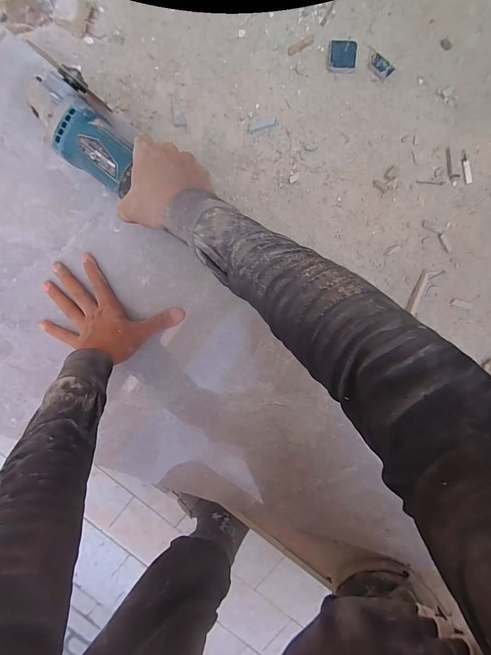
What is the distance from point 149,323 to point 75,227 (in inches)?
6.46

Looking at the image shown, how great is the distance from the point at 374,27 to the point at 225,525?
0.779 meters

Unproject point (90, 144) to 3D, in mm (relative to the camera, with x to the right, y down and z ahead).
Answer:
(-165, -194, 337)

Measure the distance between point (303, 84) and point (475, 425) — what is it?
518 mm

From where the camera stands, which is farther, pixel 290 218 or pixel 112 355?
pixel 290 218

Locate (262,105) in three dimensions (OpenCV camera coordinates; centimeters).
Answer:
(2.5, -33.4, 47.6)

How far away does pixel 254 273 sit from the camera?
0.790 feet

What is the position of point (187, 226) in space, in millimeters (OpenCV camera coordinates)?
(-49, -85, 268)

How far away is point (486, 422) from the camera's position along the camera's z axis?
0.149m

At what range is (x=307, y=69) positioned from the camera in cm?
46.7

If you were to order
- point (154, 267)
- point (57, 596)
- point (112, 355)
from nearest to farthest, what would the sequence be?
point (57, 596) → point (112, 355) → point (154, 267)

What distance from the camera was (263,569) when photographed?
0.649 m

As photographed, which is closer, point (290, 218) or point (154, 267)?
point (154, 267)

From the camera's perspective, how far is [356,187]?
48.0 cm

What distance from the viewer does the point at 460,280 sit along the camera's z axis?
19.02 inches

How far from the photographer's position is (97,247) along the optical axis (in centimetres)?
42.0

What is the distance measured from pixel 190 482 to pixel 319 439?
0.609ft

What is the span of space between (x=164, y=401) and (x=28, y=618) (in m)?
0.255

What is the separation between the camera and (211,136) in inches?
19.07

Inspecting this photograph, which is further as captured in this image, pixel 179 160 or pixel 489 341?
pixel 489 341

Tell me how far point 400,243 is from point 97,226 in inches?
17.20

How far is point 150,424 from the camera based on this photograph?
43.4cm

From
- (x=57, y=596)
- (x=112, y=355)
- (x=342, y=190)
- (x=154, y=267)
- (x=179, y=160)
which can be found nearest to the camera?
(x=57, y=596)
